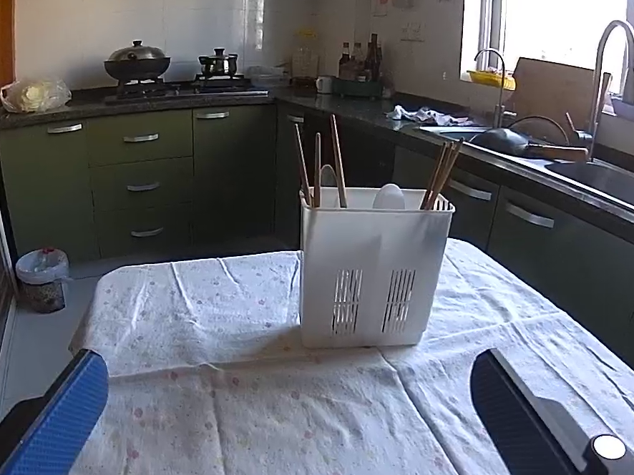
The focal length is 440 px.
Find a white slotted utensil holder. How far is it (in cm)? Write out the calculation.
Position in the image: (375, 268)
Endpoints: (301, 267), (439, 269)
Size in the image = √((439 − 301)² + (269 − 267)²) = 138 px
Real size ≈ 13.6 cm
Distance = focal length × real size / size in the image = 440 × 13.6 / 138 = 43.4 cm
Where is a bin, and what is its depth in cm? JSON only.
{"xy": [42, 279], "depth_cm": 159.5}
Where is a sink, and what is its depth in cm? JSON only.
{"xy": [618, 186], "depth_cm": 96.1}
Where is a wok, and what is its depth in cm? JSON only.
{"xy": [137, 64], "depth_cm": 181.2}
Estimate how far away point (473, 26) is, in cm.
156.9
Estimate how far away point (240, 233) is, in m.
2.192
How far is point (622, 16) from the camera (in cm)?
101.0
